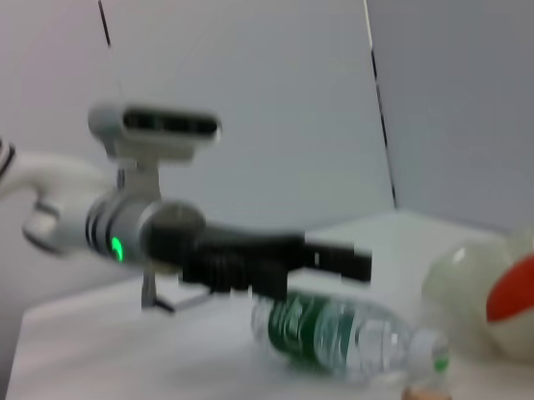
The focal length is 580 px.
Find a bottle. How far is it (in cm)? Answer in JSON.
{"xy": [350, 337], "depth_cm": 44.6}
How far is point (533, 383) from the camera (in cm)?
41.7
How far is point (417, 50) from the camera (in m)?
0.85
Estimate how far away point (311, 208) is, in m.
0.96
